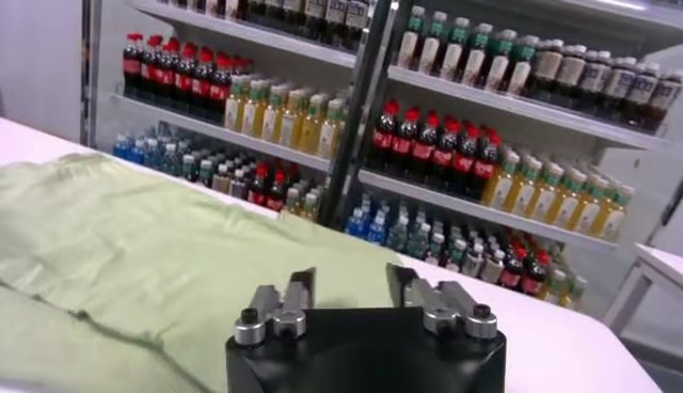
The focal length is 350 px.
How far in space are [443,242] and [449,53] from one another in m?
0.650

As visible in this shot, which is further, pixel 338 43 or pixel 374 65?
pixel 338 43

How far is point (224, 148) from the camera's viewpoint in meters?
1.542

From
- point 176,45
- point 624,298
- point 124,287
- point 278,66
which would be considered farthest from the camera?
point 278,66

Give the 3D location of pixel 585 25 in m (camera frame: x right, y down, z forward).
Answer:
(0.843, -0.606, 1.216)

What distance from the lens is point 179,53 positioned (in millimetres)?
1279

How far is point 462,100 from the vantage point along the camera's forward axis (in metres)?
1.402

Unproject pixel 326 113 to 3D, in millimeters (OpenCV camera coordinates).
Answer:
(-69, -303, 1258)

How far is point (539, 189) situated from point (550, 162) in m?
0.105

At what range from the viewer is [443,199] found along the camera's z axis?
3.893ft

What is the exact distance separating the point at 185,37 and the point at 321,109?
2.627ft

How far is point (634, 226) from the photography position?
1.093 metres

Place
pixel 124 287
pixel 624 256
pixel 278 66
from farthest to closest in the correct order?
pixel 278 66, pixel 624 256, pixel 124 287

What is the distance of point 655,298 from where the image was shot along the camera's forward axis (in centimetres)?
176.5

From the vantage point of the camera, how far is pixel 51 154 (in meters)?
0.520

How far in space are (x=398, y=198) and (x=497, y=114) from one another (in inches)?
20.60

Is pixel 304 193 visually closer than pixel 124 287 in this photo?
No

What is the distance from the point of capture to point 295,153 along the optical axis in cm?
122.9

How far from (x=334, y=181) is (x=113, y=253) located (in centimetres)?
83.7

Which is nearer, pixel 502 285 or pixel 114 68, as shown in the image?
pixel 502 285

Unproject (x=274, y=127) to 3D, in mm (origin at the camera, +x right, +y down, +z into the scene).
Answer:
(-253, -253, 1256)

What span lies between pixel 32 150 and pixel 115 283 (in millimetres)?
359

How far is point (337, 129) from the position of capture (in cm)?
122.6
